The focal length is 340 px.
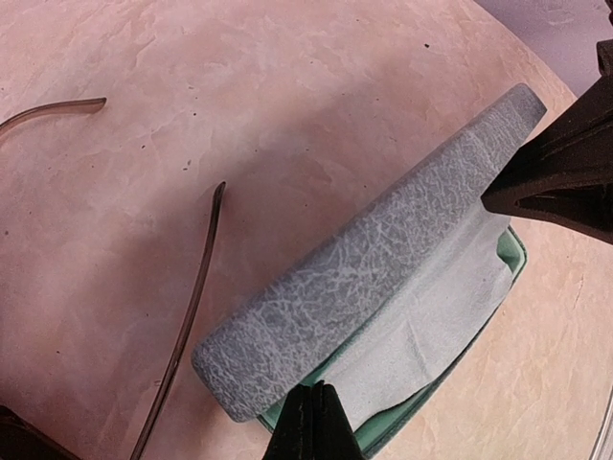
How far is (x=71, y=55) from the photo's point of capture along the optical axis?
0.498 ft

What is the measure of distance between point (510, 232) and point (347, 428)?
5.95 inches

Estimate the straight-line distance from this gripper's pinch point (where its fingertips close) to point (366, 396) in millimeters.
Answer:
49

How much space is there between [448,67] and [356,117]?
109 millimetres

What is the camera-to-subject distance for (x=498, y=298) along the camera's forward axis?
15.6 centimetres

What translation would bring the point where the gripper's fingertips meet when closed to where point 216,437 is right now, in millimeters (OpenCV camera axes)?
(-39, 36, 26)

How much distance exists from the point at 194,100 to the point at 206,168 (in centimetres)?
4.2

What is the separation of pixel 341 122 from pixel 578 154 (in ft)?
0.406

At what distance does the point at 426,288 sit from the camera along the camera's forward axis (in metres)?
0.146

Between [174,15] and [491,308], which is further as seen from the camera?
[174,15]

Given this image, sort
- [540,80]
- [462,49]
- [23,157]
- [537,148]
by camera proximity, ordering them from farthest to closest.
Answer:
[540,80], [462,49], [23,157], [537,148]

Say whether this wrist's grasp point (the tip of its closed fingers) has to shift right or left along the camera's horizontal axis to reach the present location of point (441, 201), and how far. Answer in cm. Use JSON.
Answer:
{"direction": "right", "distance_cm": 3.1}

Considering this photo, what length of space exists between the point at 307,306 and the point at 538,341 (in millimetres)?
197

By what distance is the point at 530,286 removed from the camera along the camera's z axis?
0.185m

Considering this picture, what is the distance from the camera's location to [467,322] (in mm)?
150

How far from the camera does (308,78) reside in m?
0.185

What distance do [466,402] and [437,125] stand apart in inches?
6.61

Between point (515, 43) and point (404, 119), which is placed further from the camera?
point (515, 43)

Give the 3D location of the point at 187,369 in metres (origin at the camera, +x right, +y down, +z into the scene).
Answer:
(-0.050, 0.057, 0.126)

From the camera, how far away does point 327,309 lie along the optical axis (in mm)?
61

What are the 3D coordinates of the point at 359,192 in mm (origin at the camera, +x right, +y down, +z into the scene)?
(27, -20, 171)

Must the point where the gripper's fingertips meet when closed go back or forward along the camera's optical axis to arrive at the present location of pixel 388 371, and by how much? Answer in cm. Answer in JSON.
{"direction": "forward", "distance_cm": 4.3}

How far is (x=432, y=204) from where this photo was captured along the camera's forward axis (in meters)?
0.075

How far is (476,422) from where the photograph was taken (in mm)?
150

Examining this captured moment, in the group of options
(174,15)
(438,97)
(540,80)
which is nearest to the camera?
(174,15)

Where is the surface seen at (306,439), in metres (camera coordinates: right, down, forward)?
(0.000, 0.048, 0.068)

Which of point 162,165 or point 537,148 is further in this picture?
point 162,165
